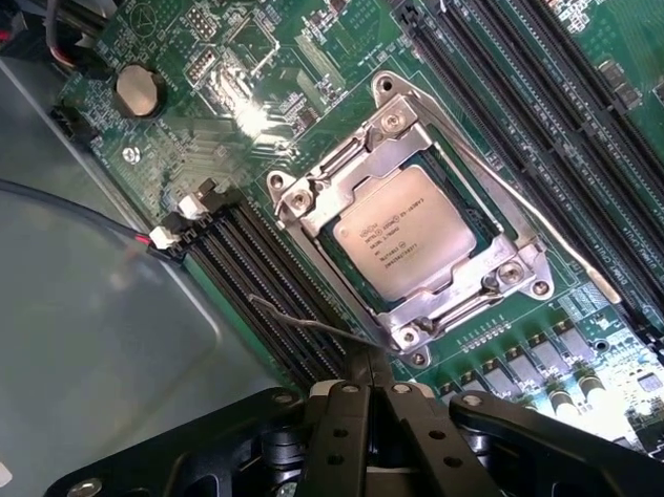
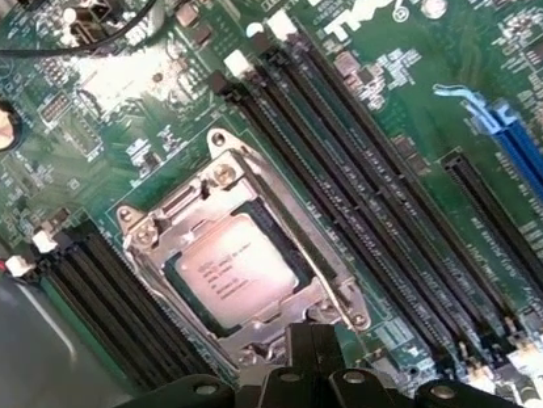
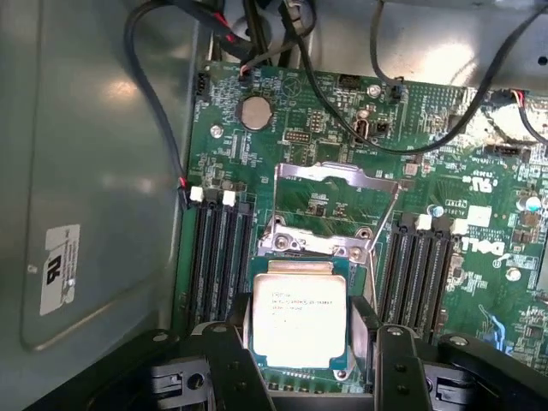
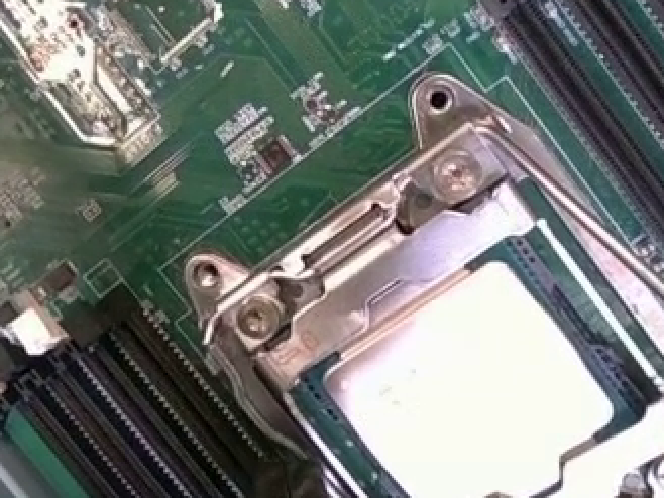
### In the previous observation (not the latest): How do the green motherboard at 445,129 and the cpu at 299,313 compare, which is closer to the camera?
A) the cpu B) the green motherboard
A

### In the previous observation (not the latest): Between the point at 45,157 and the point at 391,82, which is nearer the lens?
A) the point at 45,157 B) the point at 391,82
A

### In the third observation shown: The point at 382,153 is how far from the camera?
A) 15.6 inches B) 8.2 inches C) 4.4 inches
B

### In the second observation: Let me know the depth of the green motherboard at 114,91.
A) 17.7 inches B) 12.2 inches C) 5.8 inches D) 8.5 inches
D

